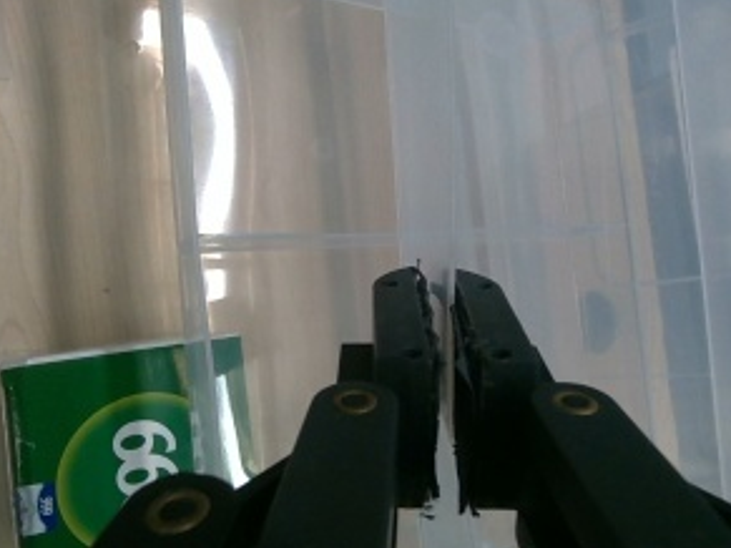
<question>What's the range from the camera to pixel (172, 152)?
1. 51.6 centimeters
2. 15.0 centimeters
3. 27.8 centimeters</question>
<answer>3. 27.8 centimeters</answer>
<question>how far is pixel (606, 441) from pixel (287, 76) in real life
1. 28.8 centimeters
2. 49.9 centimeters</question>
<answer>1. 28.8 centimeters</answer>
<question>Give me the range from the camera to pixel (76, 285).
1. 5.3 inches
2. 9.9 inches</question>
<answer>2. 9.9 inches</answer>
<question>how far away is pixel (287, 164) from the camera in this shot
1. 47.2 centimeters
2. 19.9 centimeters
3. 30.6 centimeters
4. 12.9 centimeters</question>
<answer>3. 30.6 centimeters</answer>
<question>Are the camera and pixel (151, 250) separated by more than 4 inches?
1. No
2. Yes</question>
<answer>2. Yes</answer>
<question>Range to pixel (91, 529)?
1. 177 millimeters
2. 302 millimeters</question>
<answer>1. 177 millimeters</answer>
